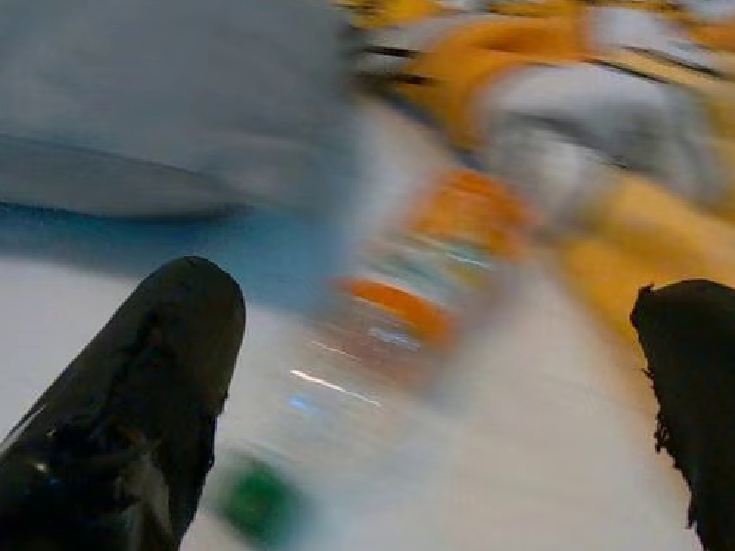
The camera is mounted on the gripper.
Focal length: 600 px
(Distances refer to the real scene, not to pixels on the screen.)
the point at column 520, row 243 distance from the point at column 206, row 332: 258 millimetres
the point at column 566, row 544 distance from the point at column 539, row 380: 70 millimetres
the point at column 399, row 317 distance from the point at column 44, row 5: 208 millimetres
